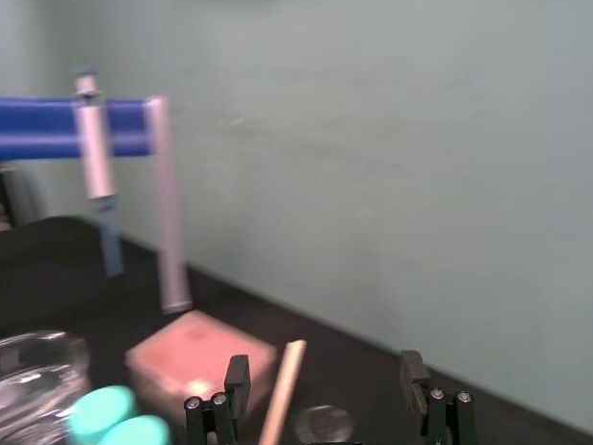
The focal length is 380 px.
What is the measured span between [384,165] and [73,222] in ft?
2.079

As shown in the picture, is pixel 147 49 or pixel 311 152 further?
pixel 147 49

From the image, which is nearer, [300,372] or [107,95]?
[300,372]

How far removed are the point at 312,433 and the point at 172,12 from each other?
888 millimetres

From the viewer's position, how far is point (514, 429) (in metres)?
0.364

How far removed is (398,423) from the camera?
0.367 m

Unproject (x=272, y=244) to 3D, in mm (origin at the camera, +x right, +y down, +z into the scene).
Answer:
(-56, 52, 905)

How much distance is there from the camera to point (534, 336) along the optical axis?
630mm

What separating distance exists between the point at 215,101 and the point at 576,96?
0.674m

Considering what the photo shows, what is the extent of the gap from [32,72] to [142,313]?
3.865 feet

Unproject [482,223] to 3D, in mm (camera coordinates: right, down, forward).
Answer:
(310, 2, 624)

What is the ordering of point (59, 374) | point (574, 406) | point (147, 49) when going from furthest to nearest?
point (147, 49) → point (574, 406) → point (59, 374)

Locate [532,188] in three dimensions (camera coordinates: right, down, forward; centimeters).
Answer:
(35.9, -5.2, 56.7)

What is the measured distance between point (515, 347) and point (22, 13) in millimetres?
1592

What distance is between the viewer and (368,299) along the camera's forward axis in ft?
2.634

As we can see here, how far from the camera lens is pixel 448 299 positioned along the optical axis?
0.699 m

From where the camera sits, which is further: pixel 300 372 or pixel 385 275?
pixel 385 275

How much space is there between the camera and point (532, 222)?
0.581 meters

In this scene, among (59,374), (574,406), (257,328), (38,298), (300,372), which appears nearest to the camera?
(59,374)

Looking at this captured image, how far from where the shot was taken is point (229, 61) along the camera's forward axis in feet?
2.647

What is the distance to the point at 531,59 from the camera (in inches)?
20.55

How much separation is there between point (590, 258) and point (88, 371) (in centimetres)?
69.2

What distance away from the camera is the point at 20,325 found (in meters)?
0.480
